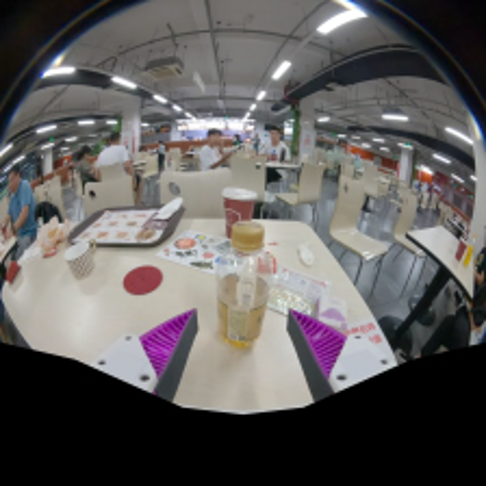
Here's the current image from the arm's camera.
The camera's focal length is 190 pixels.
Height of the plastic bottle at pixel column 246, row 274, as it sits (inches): 7.1
